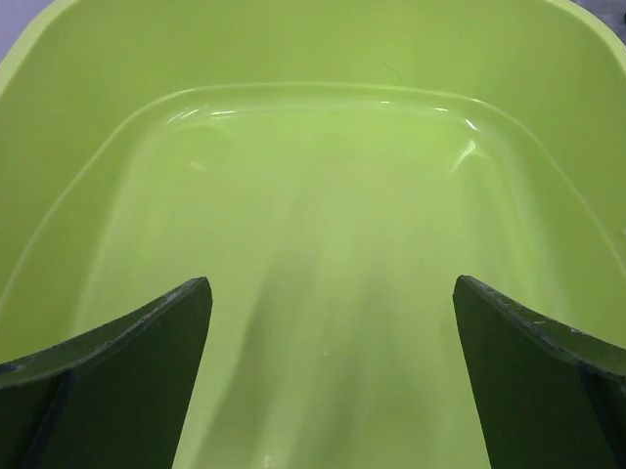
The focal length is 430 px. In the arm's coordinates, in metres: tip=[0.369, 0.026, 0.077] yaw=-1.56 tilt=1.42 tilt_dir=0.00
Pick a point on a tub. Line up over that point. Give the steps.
Tub: at (308, 39)
Where the gripper would land: (330, 340)
Offset right in the picture: about -0.013 m
Offset up in the picture: about 0.158 m
Picture right, in the arm's axes = (cos(yaw), sin(yaw)) = (cos(-1.56), sin(-1.56)) = (0.011, -1.000)
Picture up, in the arm's axes = (-sin(yaw), cos(yaw)) = (1.000, 0.011)
Move = offset right * picture right + offset up * picture up = -0.013 * (0.011, -1.000) + 0.158 * (1.000, 0.011) = (0.158, 0.015) m
Target = tip + move = (0.369, 0.026) + (0.158, 0.015) = (0.527, 0.041) m
Length of the move = sqrt(0.158^2 + 0.015^2) = 0.159 m
Lined up before the move (within 0.02 m)? 0.159 >= 0.02, so no
